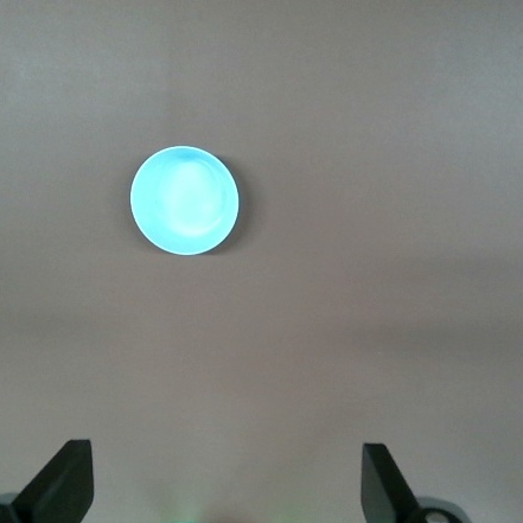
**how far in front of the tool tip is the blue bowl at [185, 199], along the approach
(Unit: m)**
0.403 metres

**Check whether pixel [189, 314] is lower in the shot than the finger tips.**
No

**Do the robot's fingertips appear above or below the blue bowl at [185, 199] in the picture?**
Below

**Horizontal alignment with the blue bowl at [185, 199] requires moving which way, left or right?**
Left

